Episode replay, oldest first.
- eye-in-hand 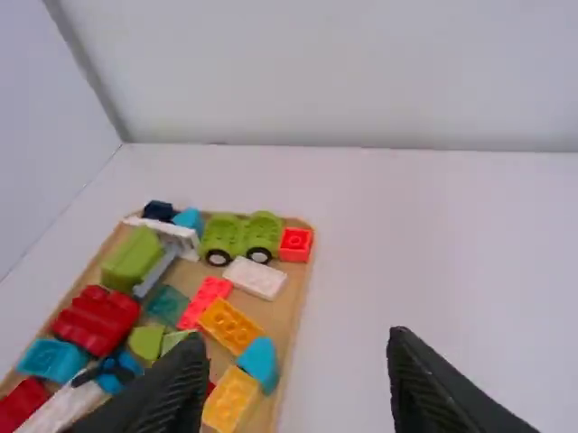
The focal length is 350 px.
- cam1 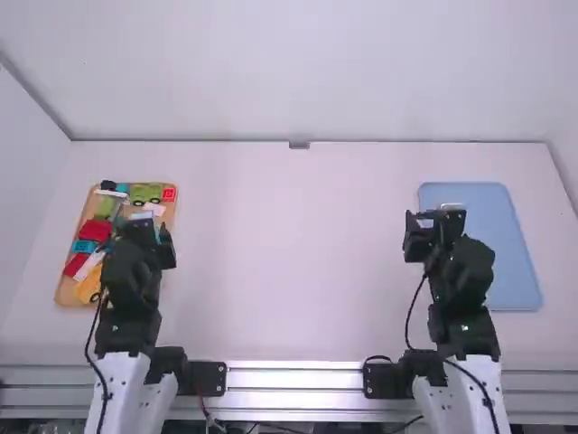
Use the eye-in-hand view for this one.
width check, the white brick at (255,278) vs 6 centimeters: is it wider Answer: No
